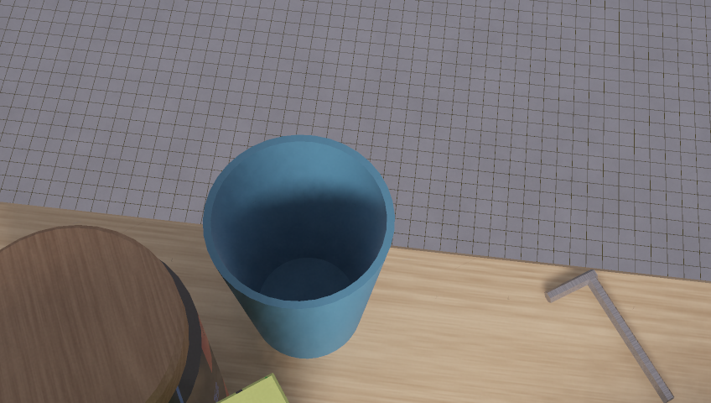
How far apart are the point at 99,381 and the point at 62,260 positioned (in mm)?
44

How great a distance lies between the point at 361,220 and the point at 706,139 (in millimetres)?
1163

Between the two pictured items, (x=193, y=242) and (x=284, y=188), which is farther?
(x=193, y=242)

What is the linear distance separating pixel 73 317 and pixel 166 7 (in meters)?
1.29

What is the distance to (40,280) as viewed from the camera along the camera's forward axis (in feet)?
1.07

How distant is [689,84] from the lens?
1.50 meters

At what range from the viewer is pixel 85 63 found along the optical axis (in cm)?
150.9

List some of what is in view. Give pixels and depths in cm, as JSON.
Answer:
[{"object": "cup", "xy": [300, 239], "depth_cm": 45.8}]

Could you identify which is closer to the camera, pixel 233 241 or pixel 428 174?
pixel 233 241

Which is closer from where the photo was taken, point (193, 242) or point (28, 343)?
point (28, 343)

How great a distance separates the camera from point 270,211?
16.97 inches

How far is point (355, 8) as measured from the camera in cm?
155.8

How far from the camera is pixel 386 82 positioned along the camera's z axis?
1.50 meters

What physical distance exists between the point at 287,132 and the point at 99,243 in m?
1.13

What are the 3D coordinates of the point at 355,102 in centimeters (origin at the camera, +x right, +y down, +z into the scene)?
(-0.1, -14.5, 148.4)

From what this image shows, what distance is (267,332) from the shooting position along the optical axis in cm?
42.3

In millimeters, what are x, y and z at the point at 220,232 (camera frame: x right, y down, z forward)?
(-53, 12, 394)

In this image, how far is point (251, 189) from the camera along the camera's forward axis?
0.41 metres
